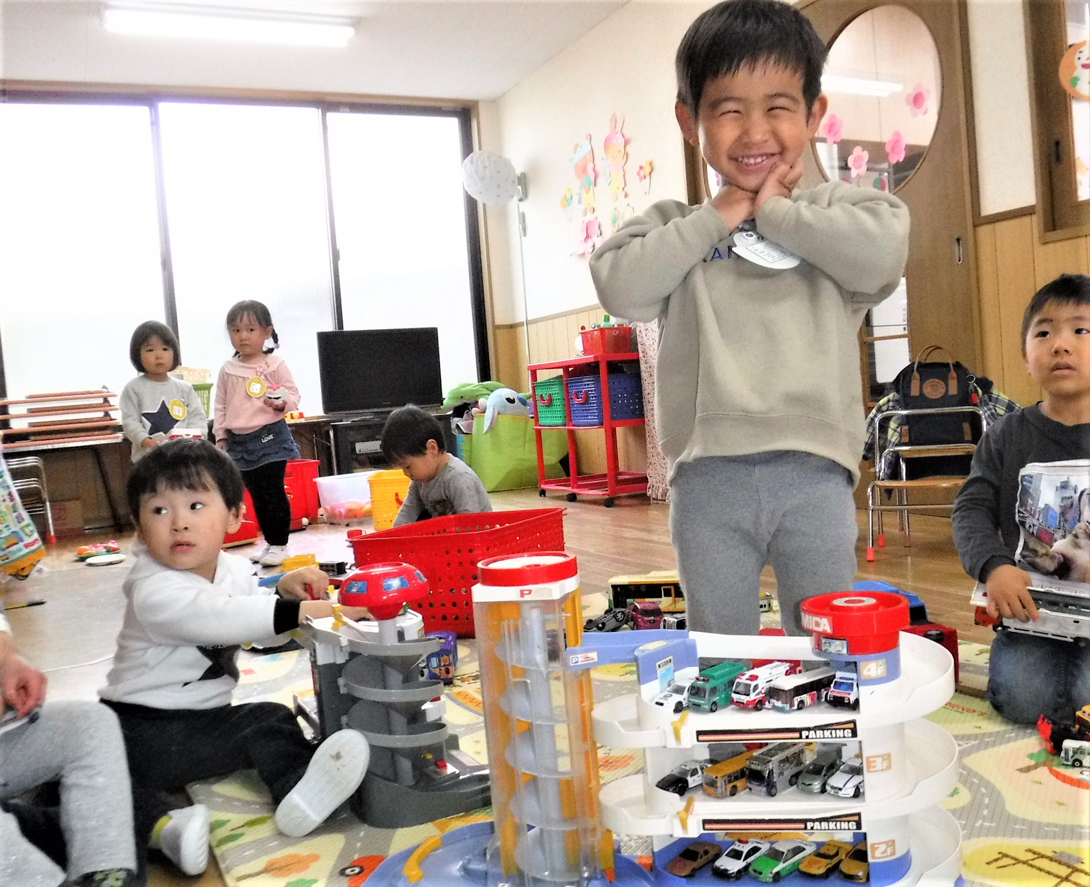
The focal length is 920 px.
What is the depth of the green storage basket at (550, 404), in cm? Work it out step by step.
Edge pixels: (548, 379), (552, 426)
True span ≈ 25.0 cm
Span in the image = sqrt((552 - 548)^2 + (426 - 379)^2) = 47 px
Distance = focal length * true span / span in the image = 920 * 25.0 / 47 = 489.4 cm
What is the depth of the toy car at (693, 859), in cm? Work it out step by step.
Edge pixels: (670, 874), (715, 842)
True span ≈ 5.5 cm
Span in the image = sqrt((715 - 670)^2 + (874 - 842)^2) = 55 px
Distance = focal length * true span / span in the image = 920 * 5.5 / 55 = 92.0 cm
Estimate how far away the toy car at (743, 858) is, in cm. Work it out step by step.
Edge pixels: (756, 839), (719, 876)
True span ≈ 5.1 cm
Span in the image = sqrt((756 - 719)^2 + (876 - 839)^2) = 52 px
Distance = focal length * true span / span in the image = 920 * 5.1 / 52 = 90.2 cm
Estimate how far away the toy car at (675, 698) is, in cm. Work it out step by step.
Edge pixels: (660, 707), (692, 678)
True span ≈ 4.0 cm
Span in the image = sqrt((692 - 660)^2 + (707 - 678)^2) = 43 px
Distance = focal length * true span / span in the image = 920 * 4.0 / 43 = 85.6 cm
